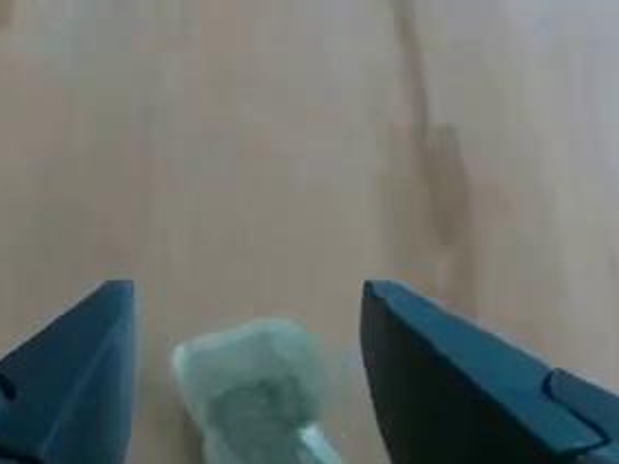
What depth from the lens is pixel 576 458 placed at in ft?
0.21

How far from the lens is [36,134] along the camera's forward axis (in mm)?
149

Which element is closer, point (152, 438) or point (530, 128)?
point (152, 438)

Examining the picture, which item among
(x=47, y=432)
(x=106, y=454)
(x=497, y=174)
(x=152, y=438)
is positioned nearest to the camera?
(x=47, y=432)

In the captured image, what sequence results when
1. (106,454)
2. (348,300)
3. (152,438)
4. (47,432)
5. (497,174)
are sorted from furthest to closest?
(497,174)
(348,300)
(152,438)
(106,454)
(47,432)

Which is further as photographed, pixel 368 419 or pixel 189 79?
pixel 189 79

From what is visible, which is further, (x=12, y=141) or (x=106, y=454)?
(x=12, y=141)

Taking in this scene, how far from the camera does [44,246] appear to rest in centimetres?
14.0

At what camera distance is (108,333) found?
83mm

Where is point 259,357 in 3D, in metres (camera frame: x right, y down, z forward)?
(-0.010, 0.024, 0.136)

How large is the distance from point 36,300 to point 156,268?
25 millimetres

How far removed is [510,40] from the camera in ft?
0.66

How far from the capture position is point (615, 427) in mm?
71

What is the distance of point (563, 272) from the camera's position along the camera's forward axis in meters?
0.17

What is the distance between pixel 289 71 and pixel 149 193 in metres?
0.05

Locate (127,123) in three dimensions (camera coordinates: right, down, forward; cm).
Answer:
(-4.2, -2.5, 15.7)

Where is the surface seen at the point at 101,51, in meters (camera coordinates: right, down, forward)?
(-0.050, -0.043, 0.163)

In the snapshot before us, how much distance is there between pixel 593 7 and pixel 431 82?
63 millimetres

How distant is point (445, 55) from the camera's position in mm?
192

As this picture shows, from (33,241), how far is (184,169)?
0.04m

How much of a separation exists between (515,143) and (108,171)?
100 millimetres

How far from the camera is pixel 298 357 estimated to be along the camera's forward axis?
0.448ft
